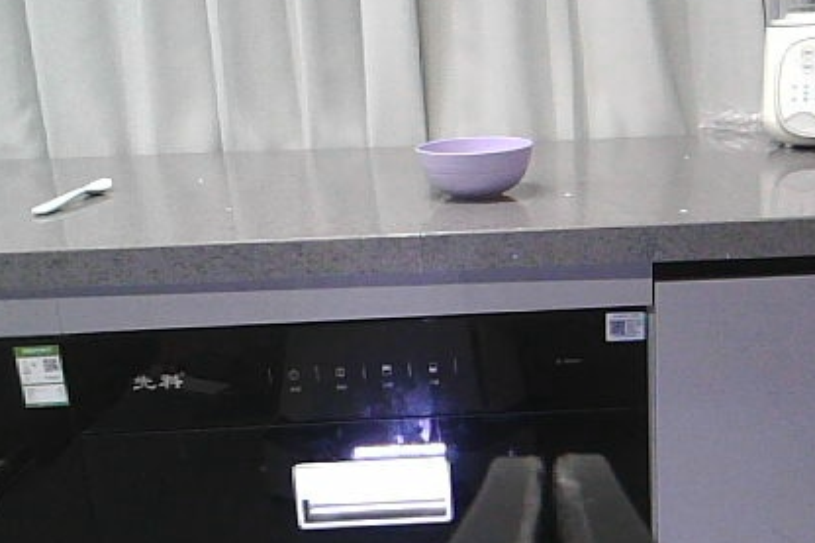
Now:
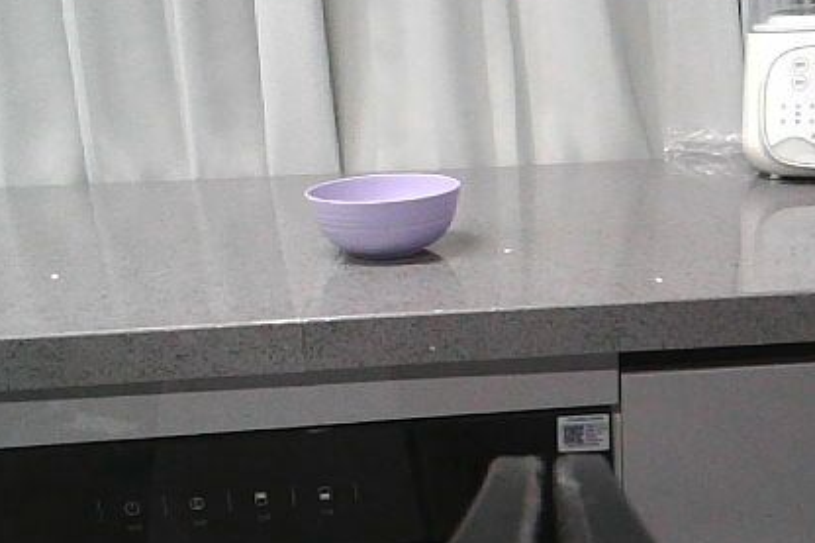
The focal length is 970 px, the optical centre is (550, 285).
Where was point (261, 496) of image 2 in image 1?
[386, 368]
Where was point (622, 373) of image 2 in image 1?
[655, 281]
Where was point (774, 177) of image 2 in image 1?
[788, 146]
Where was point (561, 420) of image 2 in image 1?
[608, 316]
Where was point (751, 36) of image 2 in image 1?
[769, 30]
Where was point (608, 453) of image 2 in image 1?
[644, 342]
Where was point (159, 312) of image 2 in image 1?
[316, 230]
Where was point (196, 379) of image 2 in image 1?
[343, 277]
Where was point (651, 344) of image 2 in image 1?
[677, 256]
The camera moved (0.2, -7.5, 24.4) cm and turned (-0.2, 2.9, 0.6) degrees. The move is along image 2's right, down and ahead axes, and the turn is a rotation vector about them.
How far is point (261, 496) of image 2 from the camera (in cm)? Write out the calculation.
Match in image 1: (386, 368)
Lens distortion: small
Corrected for the turn = (386, 368) rotated by (0.2, -2.9, -0.6) degrees = (336, 367)
Parallax in y = 367 - 496 = -129 px
Pixels from centre = 367 - 285 = 82 px
Depth = (focal length · move down - pixels from centre · move ahead) / parallax = (970 · (-7.5) - 82 · 24.4) / (-129) = (-7275 - 2000.8) / (-129) = -9275.8 / (-129) = 71.9 cm
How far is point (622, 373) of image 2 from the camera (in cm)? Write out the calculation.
Match in image 1: (655, 281)
Lens distortion: small
Corrected for the turn = (655, 281) rotated by (0.2, -2.9, -0.6) degrees = (605, 277)
Parallax in y = 277 - 373 = -96 px
Pixels from centre = 277 - 285 = -8 px
Depth = (focal length · move down - pixels from centre · move ahead) / parallax = (970 · (-7.5) - (-8) · 24.4) / (-96) = (-7275 - (-195.2)) / (-96) = -7079.8 / (-96) = 73.7 cm
